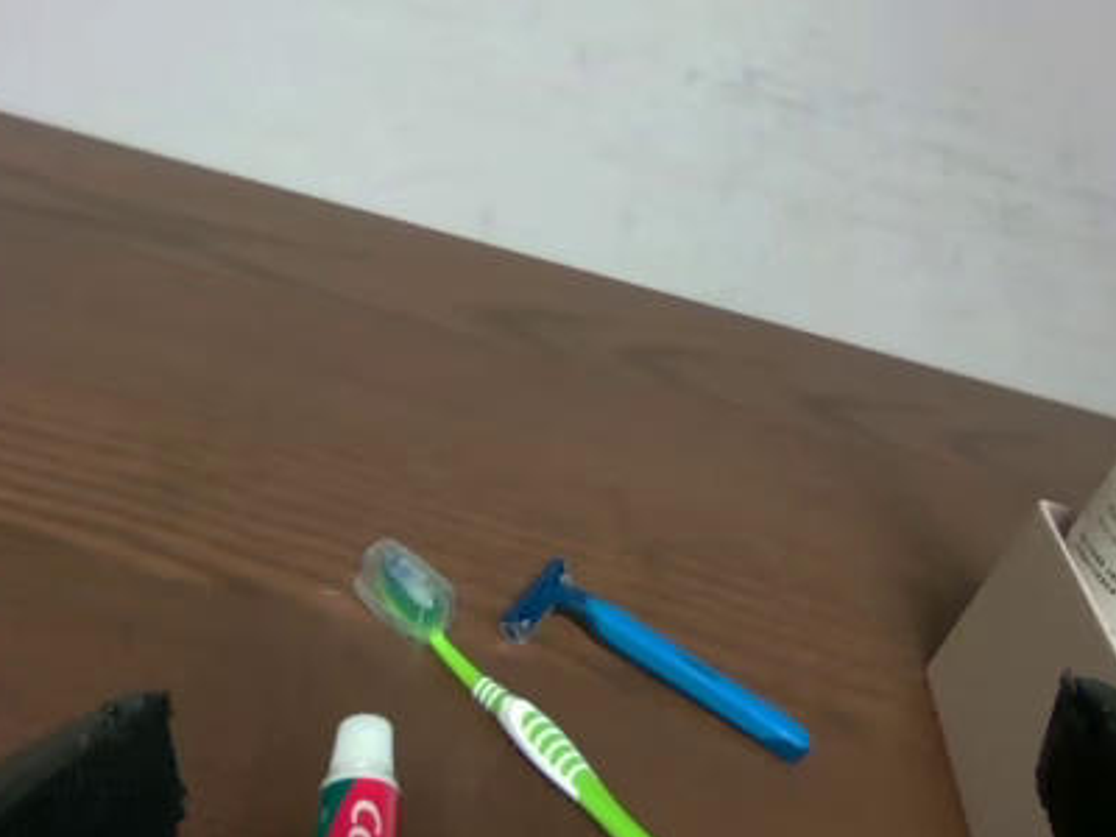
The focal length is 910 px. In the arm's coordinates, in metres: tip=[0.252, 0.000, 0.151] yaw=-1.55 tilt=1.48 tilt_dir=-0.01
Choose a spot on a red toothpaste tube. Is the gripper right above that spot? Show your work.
Red toothpaste tube: pixel (358, 790)
Where the gripper would land: below the image
Gap right in the image ≈ -0.021 m
Gap up in the image ≈ 0.087 m
Image right, in the arm's axes = (cos(yaw), sin(yaw)) = (cos(-1.55), sin(-1.55)) = (0.021, -1.000)
Image up, in the arm's axes = (-sin(yaw), cos(yaw)) = (1.000, 0.021)
Move = gap right × image right + gap up × image up = -0.021 × (0.021, -1.000) + 0.087 × (1.000, 0.021) = (0.087, 0.023) m
New position = tip + move = (0.252, 0.000) + (0.087, 0.023) = (0.339, 0.023) m
Length of the move = √(0.087² + 0.023²) = 0.090 m
Lined up (within 0.02 m)? 0.090 ≥ 0.02, so no
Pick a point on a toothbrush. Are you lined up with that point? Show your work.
Toothbrush: pixel (403, 590)
Where the gripper would land: below the image
Gap right in the image ≈ -0.022 m
Gap up in the image ≈ 0.173 m
Image right, in the arm's axes = (cos(yaw), sin(yaw)) = (cos(-1.55), sin(-1.55)) = (0.021, -1.000)
Image up, in the arm's axes = (-sin(yaw), cos(yaw)) = (1.000, 0.021)
Move = gap right × image right + gap up × image up = -0.022 × (0.021, -1.000) + 0.173 × (1.000, 0.021) = (0.173, 0.026) m
New position = tip + move = (0.252, 0.000) + (0.173, 0.026) = (0.425, 0.026) m
Length of the move = √(0.173² + 0.026²) = 0.175 m
Lined up (within 0.02 m)? 0.175 ≥ 0.02, so no
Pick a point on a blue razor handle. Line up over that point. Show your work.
Blue razor handle: pixel (626, 634)
Where the gripper would land: below the image
Gap right in the image ≈ 0.058 m
Gap up in the image ≈ 0.172 m
Image right, in the arm's axes = (cos(yaw), sin(yaw)) = (cos(-1.55), sin(-1.55)) = (0.021, -1.000)
Image up, in the arm's axes = (-sin(yaw), cos(yaw)) = (1.000, 0.021)
Move = gap right × image right + gap up × image up = 0.058 × (0.021, -1.000) + 0.172 × (1.000, 0.021) = (0.173, -0.054) m
New position = tip + move = (0.252, 0.000) + (0.173, -0.054) = (0.425, -0.054) m
Length of the move = √(0.173² + (-0.054)²) = 0.181 m
Already lined up (within 0.02 m)? 0.181 ≥ 0.02, so no
